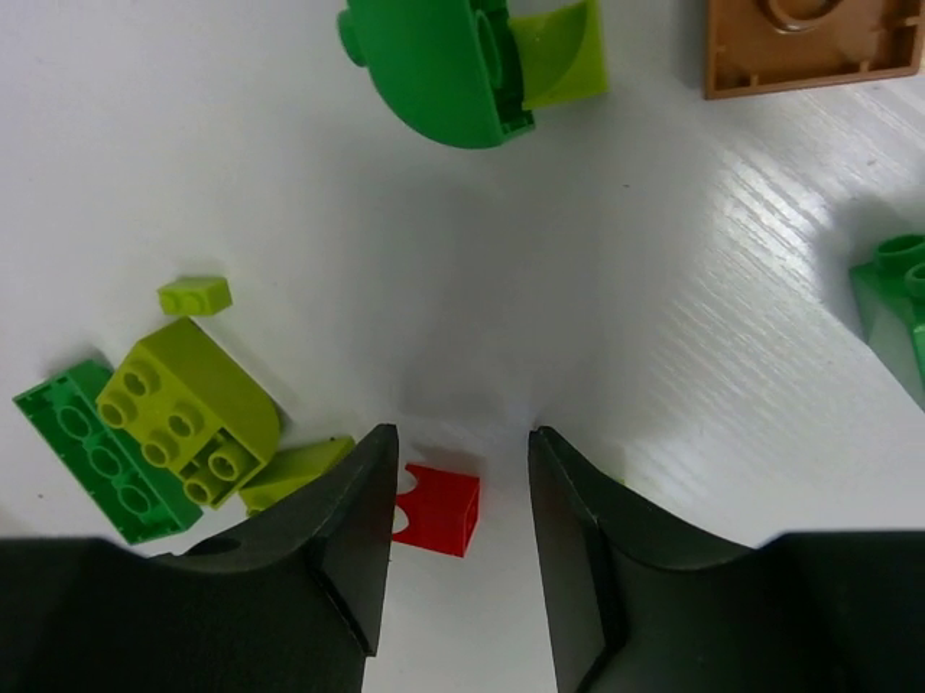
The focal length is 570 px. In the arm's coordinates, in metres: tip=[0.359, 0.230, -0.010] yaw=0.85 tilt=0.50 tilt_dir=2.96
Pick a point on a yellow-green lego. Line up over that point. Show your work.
Yellow-green lego: pixel (204, 422)
Going straight down, the gripper lands at: (469, 422)
Offset right in the picture ≈ -0.070 m
Offset up in the picture ≈ 0.001 m
Picture right, in the arm's axes = (cos(yaw), sin(yaw)) = (cos(0.85), sin(0.85)) = (0.660, 0.751)
Picture up, in the arm's axes = (-sin(yaw), cos(yaw)) = (-0.751, 0.660)
Move = offset right × picture right + offset up × picture up = -0.070 × (0.660, 0.751) + 0.001 × (-0.751, 0.660) = (-0.047, -0.052) m
New position = tip + move = (0.359, 0.230) + (-0.047, -0.052) = (0.312, 0.178) m
Distance to move = √((-0.047)² + (-0.052)²) = 0.070 m
Lined up to begin with (within 0.02 m)? 0.070 ≥ 0.02, so no
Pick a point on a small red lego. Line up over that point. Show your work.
Small red lego: pixel (441, 506)
Going straight down, the gripper lands at: (469, 422)
Offset right in the picture ≈ -0.005 m
Offset up in the picture ≈ -0.022 m
Picture right, in the arm's axes = (cos(yaw), sin(yaw)) = (cos(0.85), sin(0.85)) = (0.660, 0.751)
Picture up, in the arm's axes = (-sin(yaw), cos(yaw)) = (-0.751, 0.660)
Move = offset right × picture right + offset up × picture up = -0.005 × (0.660, 0.751) + (-0.022) × (-0.751, 0.660) = (0.013, -0.018) m
New position = tip + move = (0.359, 0.230) + (0.013, -0.018) = (0.372, 0.212) m
Distance to move = √(0.013² + (-0.018)²) = 0.022 m
Lined up to begin with (within 0.02 m)? 0.022 ≥ 0.02, so no
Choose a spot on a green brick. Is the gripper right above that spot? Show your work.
Green brick: pixel (139, 497)
Going straight down, the gripper lands at: (469, 422)
Offset right in the picture ≈ -0.118 m
Offset up in the picture ≈ -0.045 m
Picture right, in the arm's axes = (cos(yaw), sin(yaw)) = (cos(0.85), sin(0.85)) = (0.660, 0.751)
Picture up, in the arm's axes = (-sin(yaw), cos(yaw)) = (-0.751, 0.660)
Move = offset right × picture right + offset up × picture up = -0.118 × (0.660, 0.751) + (-0.045) × (-0.751, 0.660) = (-0.044, -0.118) m
New position = tip + move = (0.359, 0.230) + (-0.044, -0.118) = (0.315, 0.112) m
Distance to move = √((-0.044)² + (-0.118)²) = 0.126 m
Lined up (within 0.02 m)? 0.126 ≥ 0.02, so no
